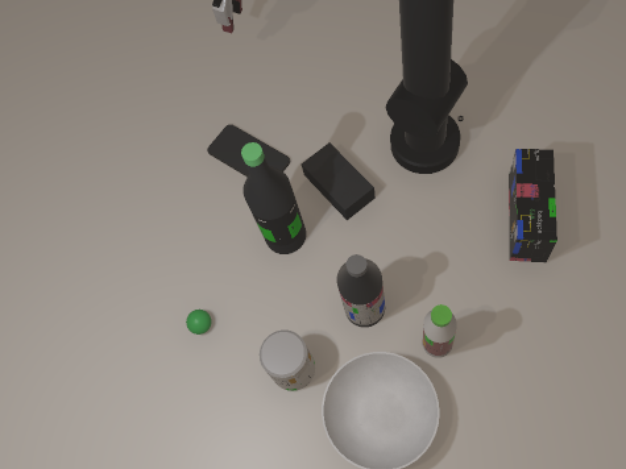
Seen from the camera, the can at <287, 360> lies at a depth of 1.055 m.
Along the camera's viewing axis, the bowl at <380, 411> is 1.112 m out.
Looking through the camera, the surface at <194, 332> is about 1.181 m away.
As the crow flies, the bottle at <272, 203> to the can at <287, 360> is 0.240 m.
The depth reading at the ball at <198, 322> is 1.171 m.
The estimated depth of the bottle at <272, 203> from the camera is 1.069 m.
